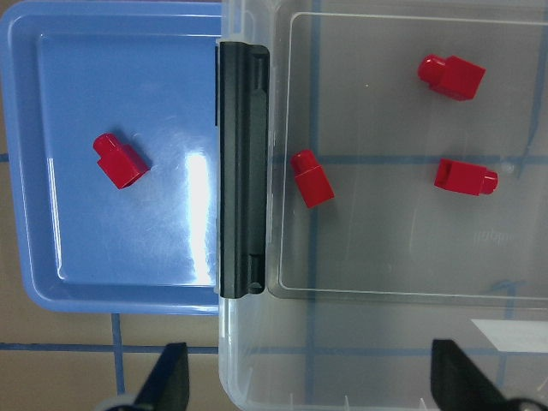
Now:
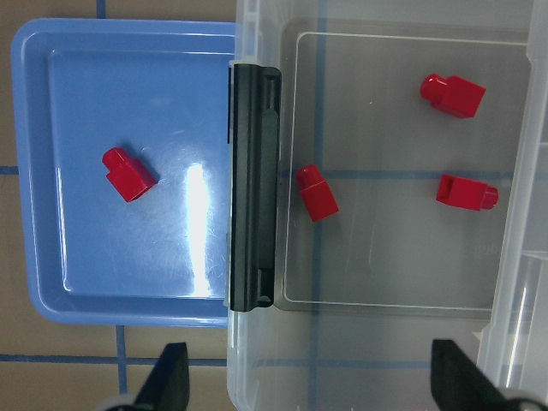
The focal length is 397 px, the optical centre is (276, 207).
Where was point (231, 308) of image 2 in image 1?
[221, 295]
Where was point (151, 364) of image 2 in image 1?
[148, 354]
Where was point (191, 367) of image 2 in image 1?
[188, 357]
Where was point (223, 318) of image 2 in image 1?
[218, 306]
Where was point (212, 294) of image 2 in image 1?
[208, 282]
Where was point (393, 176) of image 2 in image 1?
[390, 161]
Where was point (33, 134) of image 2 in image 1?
[23, 121]
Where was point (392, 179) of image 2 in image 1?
[389, 164]
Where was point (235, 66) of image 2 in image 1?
[221, 44]
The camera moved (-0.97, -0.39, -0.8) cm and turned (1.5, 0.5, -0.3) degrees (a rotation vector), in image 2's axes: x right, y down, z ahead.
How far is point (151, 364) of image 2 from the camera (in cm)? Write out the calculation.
Same point in image 1: (148, 354)
Lens distortion: small
Without the rotation = (148, 354) rotated by (-1.5, -0.5, 0.3) degrees = (142, 366)
Parallax in x = 142 - 151 = -9 px, too small to triangulate
Depth ~ 49.6 cm
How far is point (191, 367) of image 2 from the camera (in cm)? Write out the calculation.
Same point in image 1: (188, 357)
Lens distortion: small
Without the rotation = (188, 357) rotated by (-1.5, -0.5, 0.3) degrees = (183, 369)
Parallax in x = 183 - 191 = -8 px, too small to triangulate
Depth ~ 49.6 cm
